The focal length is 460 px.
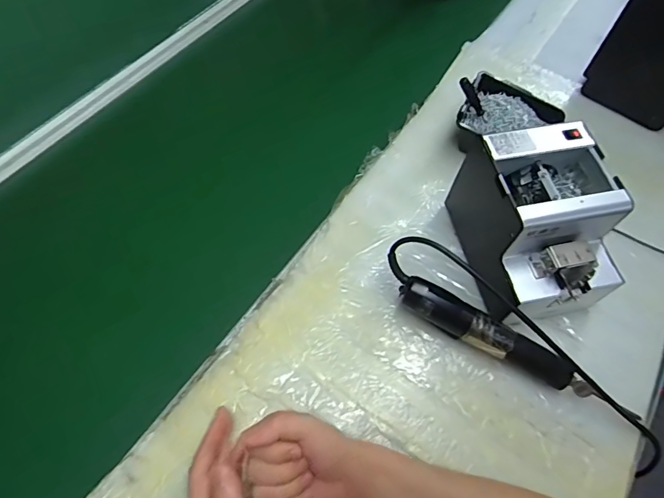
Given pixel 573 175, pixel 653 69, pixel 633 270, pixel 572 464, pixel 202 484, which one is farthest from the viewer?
pixel 653 69

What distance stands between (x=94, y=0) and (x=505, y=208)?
965mm

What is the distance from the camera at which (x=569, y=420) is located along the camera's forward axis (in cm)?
49.1

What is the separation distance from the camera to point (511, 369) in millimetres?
514

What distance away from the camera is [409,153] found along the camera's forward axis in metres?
0.667

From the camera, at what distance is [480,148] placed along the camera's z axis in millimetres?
507

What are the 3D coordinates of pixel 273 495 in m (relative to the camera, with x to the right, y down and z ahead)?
(-0.048, 0.204, 0.376)

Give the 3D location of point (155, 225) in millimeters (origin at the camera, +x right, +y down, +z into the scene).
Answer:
(-293, -40, 758)

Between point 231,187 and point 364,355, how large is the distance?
0.393 metres

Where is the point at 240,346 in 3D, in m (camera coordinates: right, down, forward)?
(-0.104, 0.110, 0.517)

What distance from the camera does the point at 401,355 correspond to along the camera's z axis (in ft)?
1.715

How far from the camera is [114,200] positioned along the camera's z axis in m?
0.728

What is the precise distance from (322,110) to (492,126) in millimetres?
252

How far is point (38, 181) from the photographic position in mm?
670

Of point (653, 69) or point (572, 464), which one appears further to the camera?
point (653, 69)

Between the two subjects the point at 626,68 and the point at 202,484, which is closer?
the point at 202,484

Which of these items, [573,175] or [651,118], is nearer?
[573,175]

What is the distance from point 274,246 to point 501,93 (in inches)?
16.88

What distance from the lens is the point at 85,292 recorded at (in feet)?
2.373

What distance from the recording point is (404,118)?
71.9 centimetres

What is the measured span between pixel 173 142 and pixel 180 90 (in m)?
0.082

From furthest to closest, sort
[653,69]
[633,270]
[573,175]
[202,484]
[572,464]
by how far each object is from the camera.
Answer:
[653,69] → [633,270] → [573,175] → [572,464] → [202,484]

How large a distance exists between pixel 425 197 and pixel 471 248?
0.363 ft
